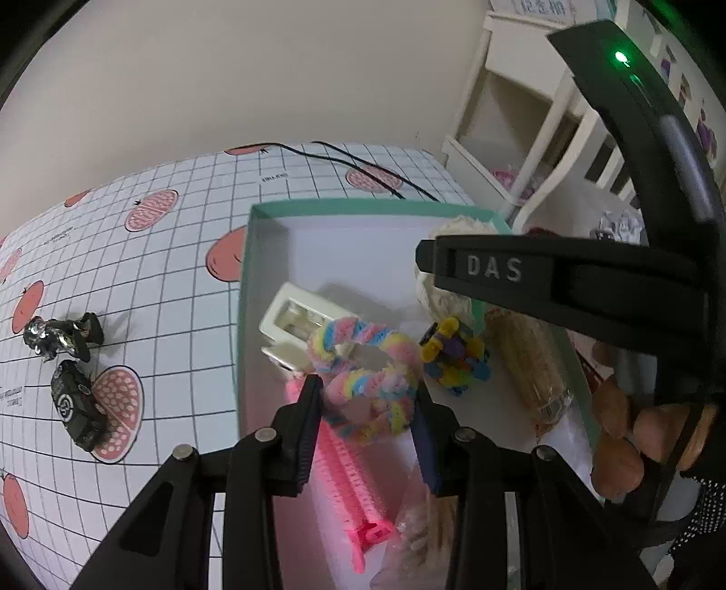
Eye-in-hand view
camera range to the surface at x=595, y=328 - 4.2 centimeters.
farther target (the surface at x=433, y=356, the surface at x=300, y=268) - The surface at x=300, y=268.
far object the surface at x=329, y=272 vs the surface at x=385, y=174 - The surface at x=385, y=174.
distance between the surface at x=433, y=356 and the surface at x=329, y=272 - 10.0 centimeters.
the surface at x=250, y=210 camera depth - 18.9 centimeters.
